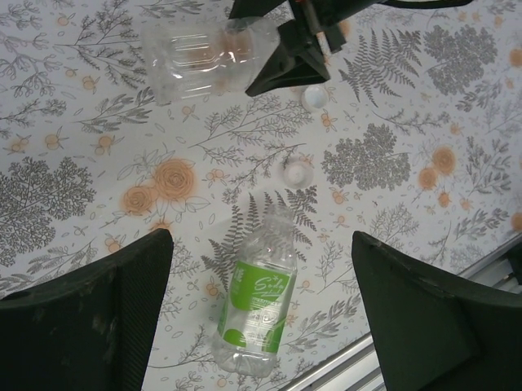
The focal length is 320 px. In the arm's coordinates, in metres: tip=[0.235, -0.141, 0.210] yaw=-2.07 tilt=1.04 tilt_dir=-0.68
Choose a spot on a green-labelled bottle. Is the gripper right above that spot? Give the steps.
Green-labelled bottle: pixel (257, 301)
Where the gripper would land: (208, 240)
Offset right in the picture ≈ 0.039 m
Offset up in the picture ≈ -0.056 m
Picture right, in the arm's axes = (cos(yaw), sin(yaw)) = (cos(-2.07), sin(-2.07)) = (-0.479, -0.878)
Picture up, in the arm's axes = (-sin(yaw), cos(yaw)) = (0.878, -0.479)
Move = offset right × picture right + offset up × picture up = 0.039 × (-0.479, -0.878) + (-0.056) × (0.878, -0.479) = (-0.068, -0.007) m
Target = tip + move = (0.235, -0.141) + (-0.068, -0.007) = (0.167, -0.148) m
Distance to move = √((-0.068)² + (-0.007)²) = 0.068 m
Lined up (within 0.02 m)? 0.068 ≥ 0.02, so no
